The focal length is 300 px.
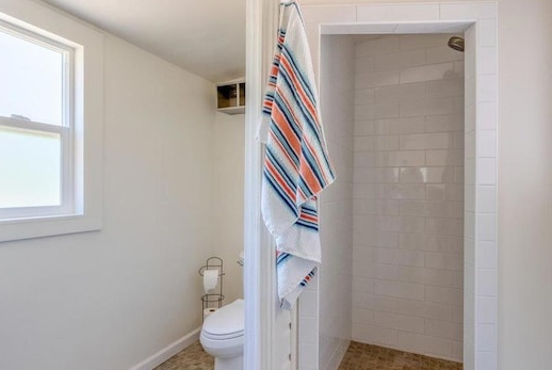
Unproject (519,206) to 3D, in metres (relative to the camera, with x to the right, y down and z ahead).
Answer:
(1.02, 0.09, 1.17)

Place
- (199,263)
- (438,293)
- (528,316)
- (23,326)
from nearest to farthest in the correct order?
(528,316) < (23,326) < (438,293) < (199,263)

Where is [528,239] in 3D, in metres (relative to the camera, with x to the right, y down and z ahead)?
(1.05, 0.23, 1.16)

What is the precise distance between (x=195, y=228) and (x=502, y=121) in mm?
2183

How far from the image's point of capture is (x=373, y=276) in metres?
2.29

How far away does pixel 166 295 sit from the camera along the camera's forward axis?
7.36 feet

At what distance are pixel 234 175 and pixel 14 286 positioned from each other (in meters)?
1.55

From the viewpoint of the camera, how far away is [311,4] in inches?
52.7

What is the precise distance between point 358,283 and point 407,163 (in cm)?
102

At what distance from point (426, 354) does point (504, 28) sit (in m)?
2.10

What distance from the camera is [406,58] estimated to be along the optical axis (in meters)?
2.24

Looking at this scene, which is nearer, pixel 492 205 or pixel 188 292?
pixel 492 205

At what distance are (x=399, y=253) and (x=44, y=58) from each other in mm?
2536

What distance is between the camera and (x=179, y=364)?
2.14 m

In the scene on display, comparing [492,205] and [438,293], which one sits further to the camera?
[438,293]

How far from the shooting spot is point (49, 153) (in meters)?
1.70

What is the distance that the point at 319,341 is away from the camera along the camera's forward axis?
1433 mm

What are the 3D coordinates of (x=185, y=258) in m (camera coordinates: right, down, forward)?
(-0.71, 0.59, 2.42)

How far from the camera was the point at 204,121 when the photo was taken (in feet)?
8.52

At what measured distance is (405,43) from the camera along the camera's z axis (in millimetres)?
2229

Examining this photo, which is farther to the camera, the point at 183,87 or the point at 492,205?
the point at 183,87

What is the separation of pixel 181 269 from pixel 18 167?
1219 millimetres

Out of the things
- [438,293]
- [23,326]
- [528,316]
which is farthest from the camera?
[438,293]
